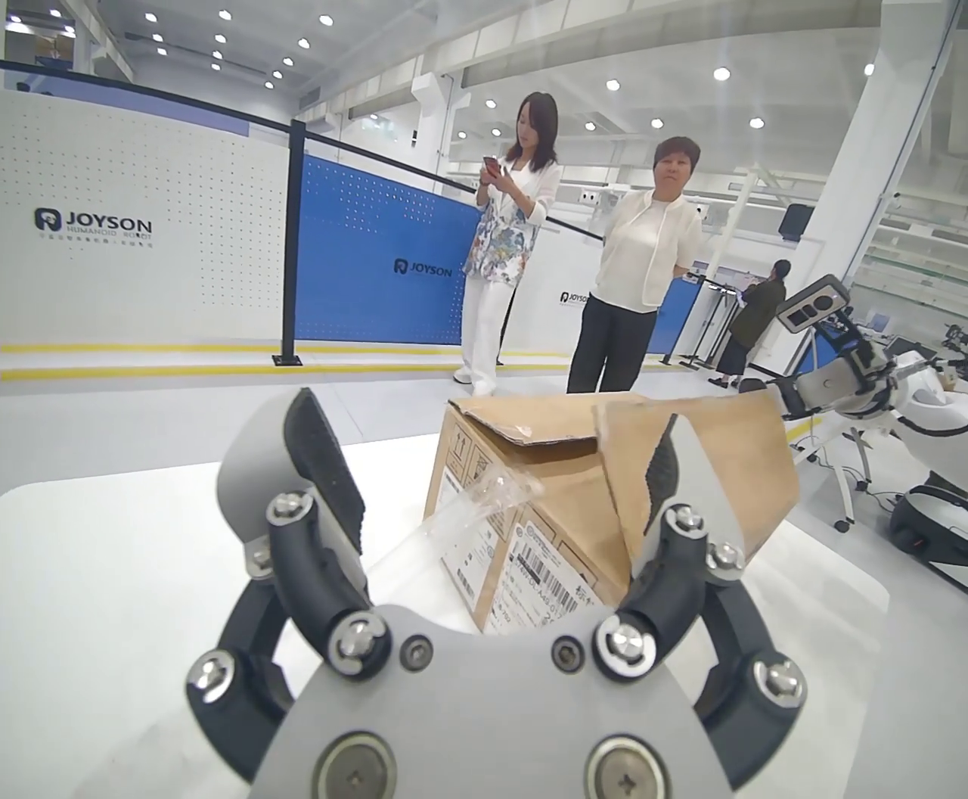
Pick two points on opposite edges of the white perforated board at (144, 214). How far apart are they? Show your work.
Real size ≈ 96.0 cm
Edge pixels: (144, 114), (144, 340)
Size in the image = 340 − 114 = 226 px
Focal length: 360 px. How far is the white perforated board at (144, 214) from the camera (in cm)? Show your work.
Depth = focal length × real size ÷ size in the image = 360 × 96.0 ÷ 226 = 152.9 cm
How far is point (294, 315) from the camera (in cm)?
192.9
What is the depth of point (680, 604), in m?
0.07
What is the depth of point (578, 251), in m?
2.84
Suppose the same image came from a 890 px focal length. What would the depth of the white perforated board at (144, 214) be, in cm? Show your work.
Depth = focal length × real size ÷ size in the image = 890 × 96.0 ÷ 226 = 378.1 cm
